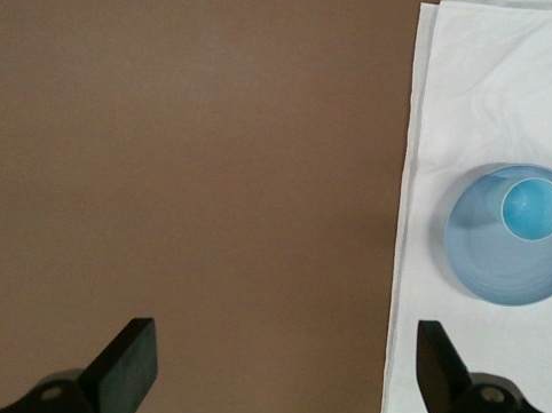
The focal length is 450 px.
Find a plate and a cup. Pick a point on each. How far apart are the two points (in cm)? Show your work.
Plate: at (505, 270), depth ≈ 62.2 cm
Cup: at (534, 209), depth ≈ 57.8 cm
Offset in the image plane ≈ 9.0 cm
Depth offset = 62.2 - 57.8 = 4.4 cm
Distance = √(offset in the image plane² + depth offset²) = √(9.0² + 4.4²) = 10.0 cm
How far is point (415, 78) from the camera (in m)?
0.59
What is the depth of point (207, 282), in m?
0.65
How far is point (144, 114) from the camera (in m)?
0.61
